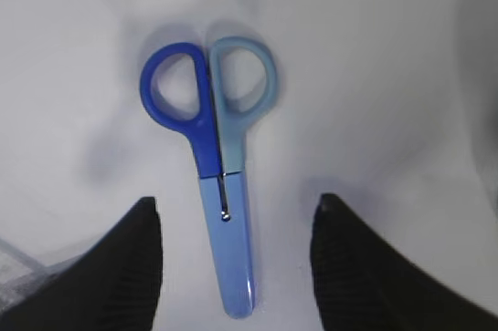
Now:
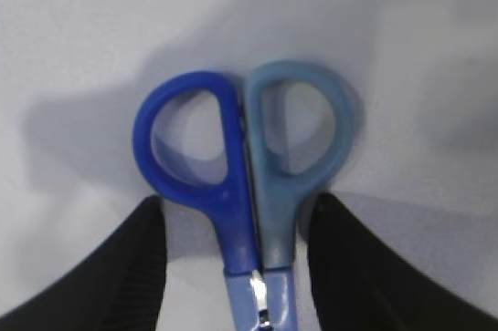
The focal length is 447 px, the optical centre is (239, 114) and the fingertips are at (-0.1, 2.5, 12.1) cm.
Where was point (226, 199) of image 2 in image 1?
[200, 125]
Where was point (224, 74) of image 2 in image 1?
[196, 46]
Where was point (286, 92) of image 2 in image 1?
[236, 59]
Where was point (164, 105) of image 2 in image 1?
[159, 64]
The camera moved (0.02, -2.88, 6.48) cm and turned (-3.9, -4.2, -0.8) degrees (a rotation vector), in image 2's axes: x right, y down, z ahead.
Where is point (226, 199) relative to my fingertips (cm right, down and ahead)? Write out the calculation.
Same point in image 1: (200, 125)
Lens distortion: small
Without the rotation = (200, 125) rotated by (3.9, 4.2, 0.8) degrees = (233, 94)
Parallax in y = 94 - 199 = -105 px
Pixels from centre = 94 - 114 = -20 px
Depth = (focal length * move down - pixels from centre * move ahead) / parallax = (447 * (-2.88) - (-20) * 6.48) / (-105) = (-1287.36 - (-129.6)) / (-105) = -1157.76 / (-105) = 11.0 cm
Right of the camera = (x - centre x) * depth / focal length = (226 - 239) * 11.0 / 447 = -0.3 cm
Down from the camera = (y - centre y) * depth / focal length = (199 - 114) * 11.0 / 447 = 2.1 cm
Offset = (right, down, depth) - fingertips = (-0.3, 2.1, 11.0) - (-0.1, 2.5, 12.1) = (-0.2, -0.4, -1.1) cm
Would the fingertips close on that exact spot? yes
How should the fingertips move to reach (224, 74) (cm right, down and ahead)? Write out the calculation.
Same point in image 1: (196, 46)
Lens distortion: small
Without the rotation = (196, 46) rotated by (3.9, 4.2, 0.8) degrees = (230, 14)
Parallax in y = 14 - 74 = -60 px
Pixels from centre = 14 - 114 = -100 px
Depth = (focal length * move down - pixels from centre * move ahead) / parallax = (447 * (-2.88) - (-100) * 6.48) / (-60) = (-1287.36 - (-648)) / (-60) = -639.36 / (-60) = 10.7 cm
Right of the camera = (x - centre x) * depth / focal length = (224 - 239) * 10.7 / 447 = -0.4 cm
Down from the camera = (y - centre y) * depth / focal length = (74 - 114) * 10.7 / 447 = -1.0 cm
Offset = (right, down, depth) - fingertips = (-0.4, -1.0, 10.7) - (-0.1, 2.5, 12.1) = (-0.3, -3.5, -1.4) cm
Would the fingertips close on that exact spot? no
